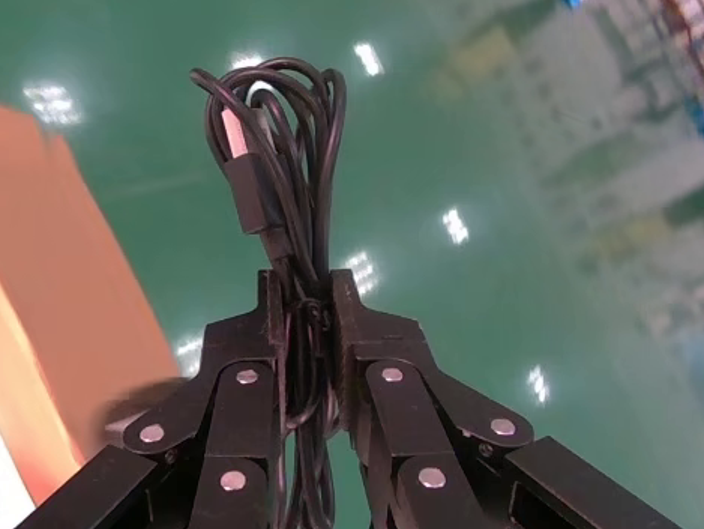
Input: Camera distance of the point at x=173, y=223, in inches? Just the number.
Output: 21.6
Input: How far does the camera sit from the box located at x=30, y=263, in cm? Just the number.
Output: 43.2
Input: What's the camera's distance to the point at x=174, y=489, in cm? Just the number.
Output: 9.6
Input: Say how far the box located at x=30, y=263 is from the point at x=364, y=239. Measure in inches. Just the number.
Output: 15.9
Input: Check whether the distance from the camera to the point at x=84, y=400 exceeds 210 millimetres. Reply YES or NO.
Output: YES
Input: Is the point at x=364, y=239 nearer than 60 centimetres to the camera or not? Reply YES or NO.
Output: NO
